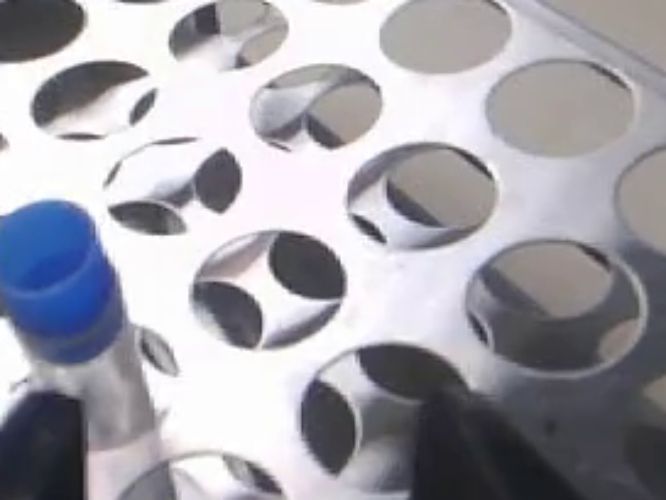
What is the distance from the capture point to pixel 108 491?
14.2cm

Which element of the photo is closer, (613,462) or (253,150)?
(613,462)

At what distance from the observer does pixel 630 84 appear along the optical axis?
0.181m

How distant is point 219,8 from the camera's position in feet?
0.695

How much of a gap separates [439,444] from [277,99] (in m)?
0.102

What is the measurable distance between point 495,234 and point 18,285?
7.2 cm

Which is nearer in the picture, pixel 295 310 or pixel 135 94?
pixel 295 310

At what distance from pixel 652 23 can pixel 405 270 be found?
0.201 meters

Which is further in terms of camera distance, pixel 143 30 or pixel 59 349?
pixel 143 30

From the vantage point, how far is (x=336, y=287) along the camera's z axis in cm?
16.9

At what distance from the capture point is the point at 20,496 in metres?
0.093

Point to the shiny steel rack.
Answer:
(557, 148)

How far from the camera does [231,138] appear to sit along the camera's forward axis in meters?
0.184

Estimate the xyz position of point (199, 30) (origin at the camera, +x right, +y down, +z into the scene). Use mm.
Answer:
(-24, -39, 211)

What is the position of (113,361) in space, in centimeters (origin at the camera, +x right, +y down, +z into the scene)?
(-2.4, 1.2, 13.0)

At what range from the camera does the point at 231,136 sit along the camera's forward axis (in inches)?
7.25

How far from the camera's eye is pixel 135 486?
14.3cm

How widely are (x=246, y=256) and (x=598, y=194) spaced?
5.0 centimetres
